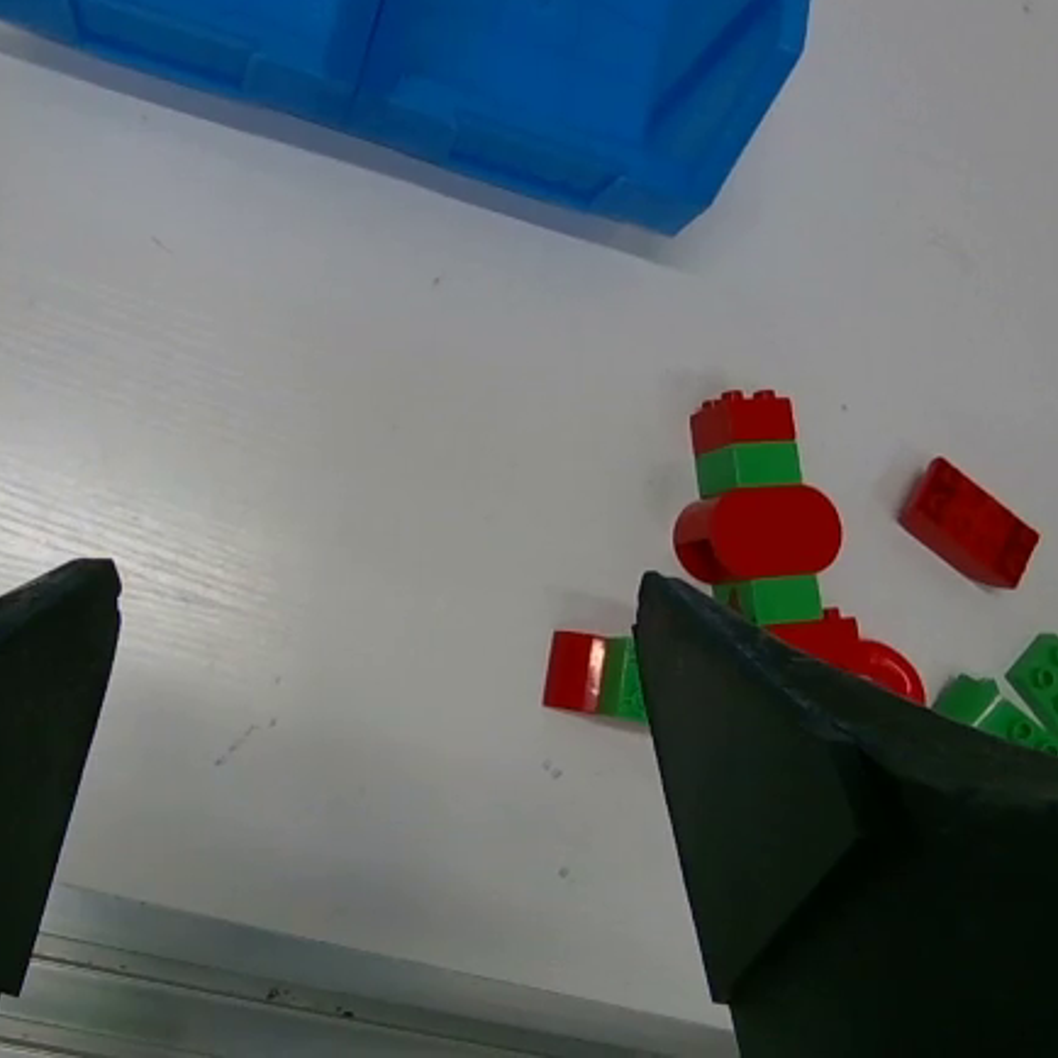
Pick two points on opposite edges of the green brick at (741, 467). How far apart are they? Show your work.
Physical size ≈ 4.1 cm
Endpoints: (699, 474), (798, 459)
Size in pixels = √((798 − 699)² + (474 − 459)²) = 100 px
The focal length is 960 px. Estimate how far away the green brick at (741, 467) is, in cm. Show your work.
Distance from the camera = focal length × physical size / size in pixels = 960 × 4.1 / 100 = 39.4 cm
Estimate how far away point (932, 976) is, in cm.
6.8
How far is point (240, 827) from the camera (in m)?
0.36
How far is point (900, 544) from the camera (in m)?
0.45
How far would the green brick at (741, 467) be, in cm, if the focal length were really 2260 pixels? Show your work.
Distance from the camera = focal length × physical size / size in pixels = 2260 × 4.1 / 100 = 92.7 cm
